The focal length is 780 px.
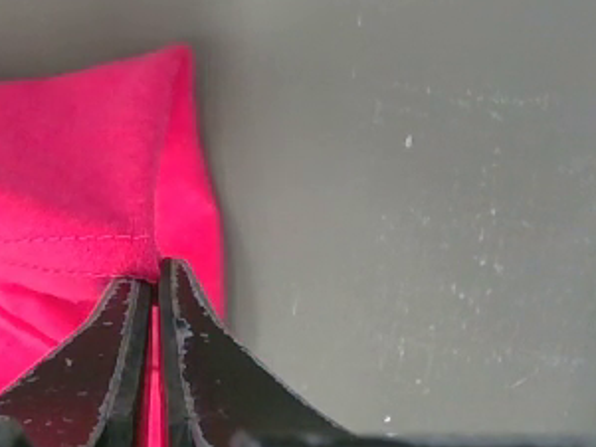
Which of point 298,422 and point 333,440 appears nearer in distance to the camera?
point 333,440

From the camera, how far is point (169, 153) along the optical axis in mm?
216

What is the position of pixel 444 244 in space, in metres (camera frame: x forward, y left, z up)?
(0.228, -0.040, -0.005)

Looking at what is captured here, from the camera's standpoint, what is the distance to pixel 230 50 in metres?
0.213

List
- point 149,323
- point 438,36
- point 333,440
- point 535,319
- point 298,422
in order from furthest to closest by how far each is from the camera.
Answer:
point 535,319
point 438,36
point 149,323
point 298,422
point 333,440

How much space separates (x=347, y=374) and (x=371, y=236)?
0.043m

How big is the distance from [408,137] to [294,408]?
14.6 cm

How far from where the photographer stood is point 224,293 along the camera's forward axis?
23.1cm

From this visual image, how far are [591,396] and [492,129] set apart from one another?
8.3 cm

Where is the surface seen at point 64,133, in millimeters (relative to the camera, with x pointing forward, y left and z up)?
(210, 66, 25)

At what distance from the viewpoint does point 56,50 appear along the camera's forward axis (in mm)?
212

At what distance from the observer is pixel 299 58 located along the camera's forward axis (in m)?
0.214

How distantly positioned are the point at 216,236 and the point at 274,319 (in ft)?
0.101

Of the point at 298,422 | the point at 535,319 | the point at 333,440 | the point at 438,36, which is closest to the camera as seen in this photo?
the point at 333,440

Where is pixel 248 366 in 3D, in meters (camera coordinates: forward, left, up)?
(0.096, 0.006, -0.017)

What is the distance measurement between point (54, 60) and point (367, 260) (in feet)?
0.350

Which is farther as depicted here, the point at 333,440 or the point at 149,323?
the point at 149,323

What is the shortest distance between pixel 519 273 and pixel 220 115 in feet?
0.311

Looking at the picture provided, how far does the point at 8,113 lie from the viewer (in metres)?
0.211

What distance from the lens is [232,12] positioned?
210 millimetres

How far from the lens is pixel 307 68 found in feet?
0.704

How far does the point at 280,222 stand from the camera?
0.226m
